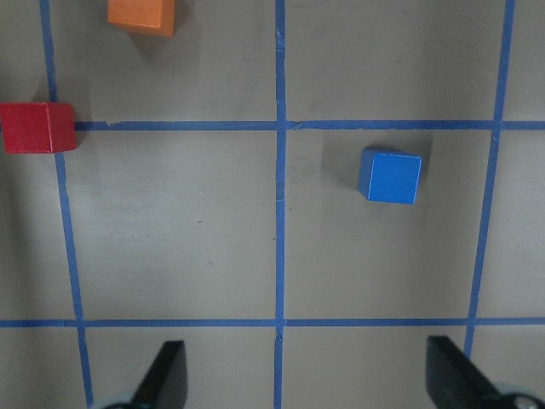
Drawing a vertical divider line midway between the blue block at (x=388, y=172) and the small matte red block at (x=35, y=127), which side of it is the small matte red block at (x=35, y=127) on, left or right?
left
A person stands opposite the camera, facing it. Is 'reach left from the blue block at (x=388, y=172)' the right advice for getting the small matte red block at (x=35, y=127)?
no
